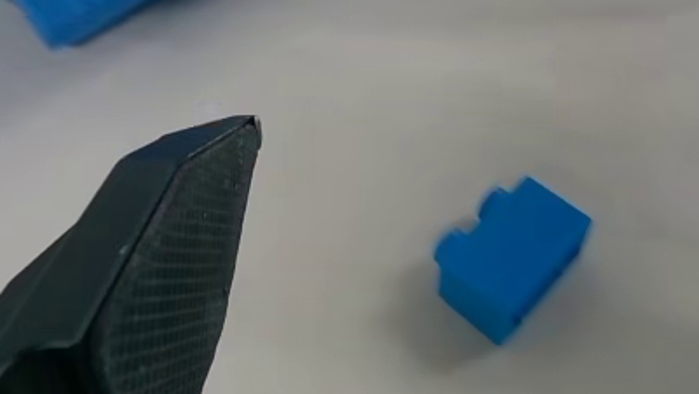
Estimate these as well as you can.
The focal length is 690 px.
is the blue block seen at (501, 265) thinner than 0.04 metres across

yes

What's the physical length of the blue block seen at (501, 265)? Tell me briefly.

Approximately 0.034 metres.

